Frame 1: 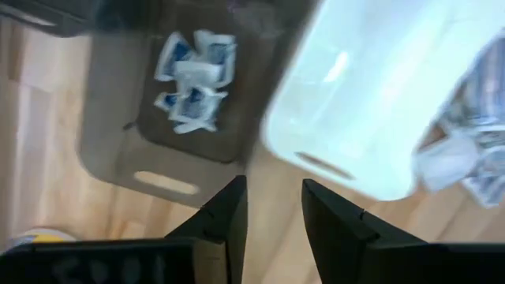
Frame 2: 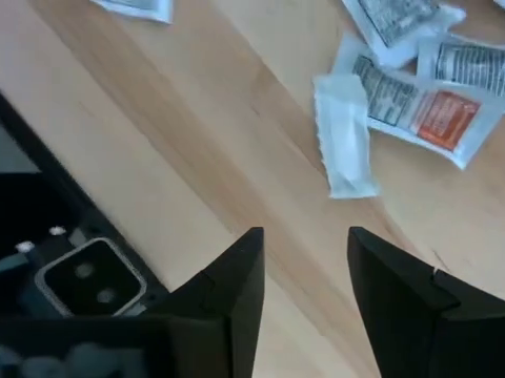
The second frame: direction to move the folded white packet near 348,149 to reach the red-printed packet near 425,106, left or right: right
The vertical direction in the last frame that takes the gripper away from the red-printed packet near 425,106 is down.
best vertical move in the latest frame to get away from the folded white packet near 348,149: down
